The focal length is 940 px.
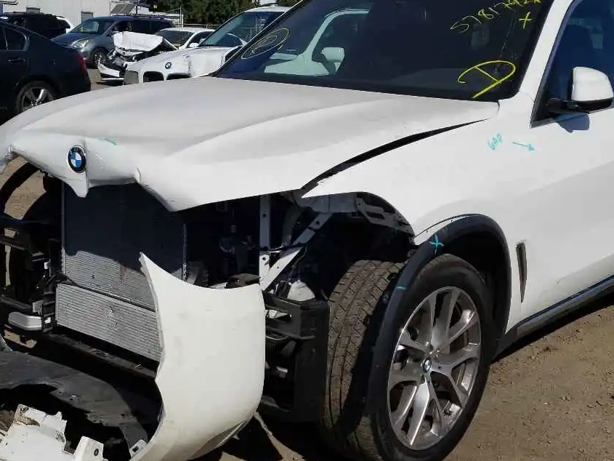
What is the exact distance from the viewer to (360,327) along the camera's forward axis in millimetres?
3285

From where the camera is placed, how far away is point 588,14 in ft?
14.9

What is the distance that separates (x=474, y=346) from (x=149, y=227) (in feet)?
4.54

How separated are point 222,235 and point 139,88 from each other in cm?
123

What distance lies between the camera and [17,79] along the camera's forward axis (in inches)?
495

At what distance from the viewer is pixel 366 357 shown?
3.28m

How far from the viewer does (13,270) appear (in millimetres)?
4044

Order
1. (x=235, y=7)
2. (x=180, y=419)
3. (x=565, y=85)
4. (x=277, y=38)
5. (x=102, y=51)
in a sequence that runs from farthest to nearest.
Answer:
(x=235, y=7)
(x=102, y=51)
(x=277, y=38)
(x=565, y=85)
(x=180, y=419)

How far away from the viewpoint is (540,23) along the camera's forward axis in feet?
13.8

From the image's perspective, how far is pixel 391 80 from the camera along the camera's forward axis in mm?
4240

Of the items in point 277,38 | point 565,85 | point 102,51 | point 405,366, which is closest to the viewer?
point 405,366

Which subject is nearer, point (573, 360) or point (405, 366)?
point (405, 366)

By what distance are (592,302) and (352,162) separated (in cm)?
221

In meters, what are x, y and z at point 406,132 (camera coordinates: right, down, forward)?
(0.36, -0.36, 3.42)

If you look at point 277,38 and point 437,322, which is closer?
point 437,322

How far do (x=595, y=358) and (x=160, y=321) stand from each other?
3095mm

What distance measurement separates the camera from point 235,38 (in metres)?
14.9

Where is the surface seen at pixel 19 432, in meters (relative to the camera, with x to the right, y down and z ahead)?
(-0.97, 0.68, 3.20)

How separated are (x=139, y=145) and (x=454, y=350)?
150 centimetres

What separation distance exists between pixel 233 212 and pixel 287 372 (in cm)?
62

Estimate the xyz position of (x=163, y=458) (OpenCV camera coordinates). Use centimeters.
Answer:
(-46, 72, 301)

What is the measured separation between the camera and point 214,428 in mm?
3048

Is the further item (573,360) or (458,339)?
(573,360)
